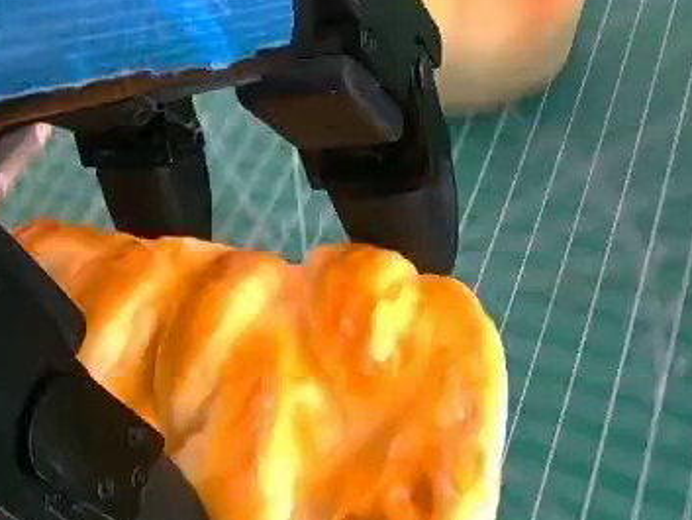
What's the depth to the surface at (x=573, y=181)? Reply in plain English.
Roughly 22.1 cm.
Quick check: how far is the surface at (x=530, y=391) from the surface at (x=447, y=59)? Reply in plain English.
I'd say 9.4 cm.
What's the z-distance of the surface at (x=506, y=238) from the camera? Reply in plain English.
That's 21.5 cm.
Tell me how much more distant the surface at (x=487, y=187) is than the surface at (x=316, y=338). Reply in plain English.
The surface at (x=487, y=187) is farther by 10.5 cm.
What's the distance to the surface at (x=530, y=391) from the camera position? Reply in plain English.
Approximately 19.2 cm.
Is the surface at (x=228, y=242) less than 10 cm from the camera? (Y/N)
N
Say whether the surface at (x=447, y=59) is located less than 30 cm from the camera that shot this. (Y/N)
Y
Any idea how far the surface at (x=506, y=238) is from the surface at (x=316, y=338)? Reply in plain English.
My estimate is 10.8 cm.
